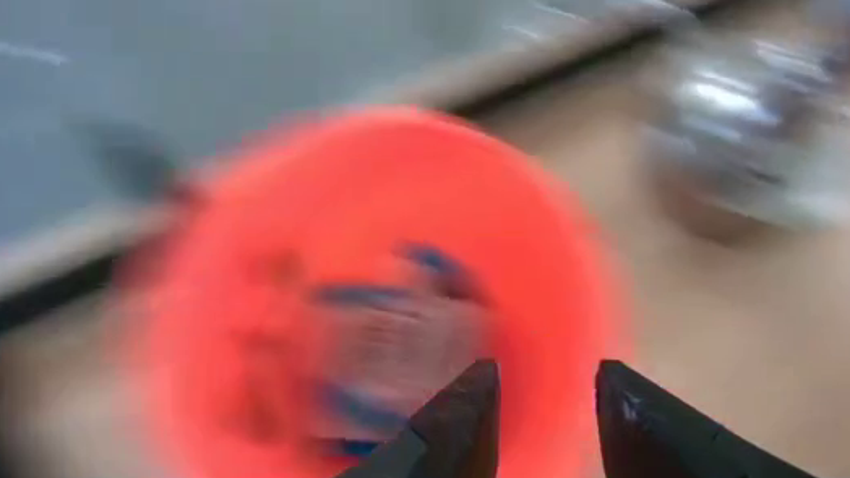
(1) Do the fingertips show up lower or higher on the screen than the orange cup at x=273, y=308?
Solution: Lower.
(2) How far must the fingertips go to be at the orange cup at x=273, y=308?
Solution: 165 mm.
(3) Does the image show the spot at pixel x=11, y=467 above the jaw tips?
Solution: No.
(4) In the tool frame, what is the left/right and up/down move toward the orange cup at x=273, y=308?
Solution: 112 mm to the left; 29 mm down.
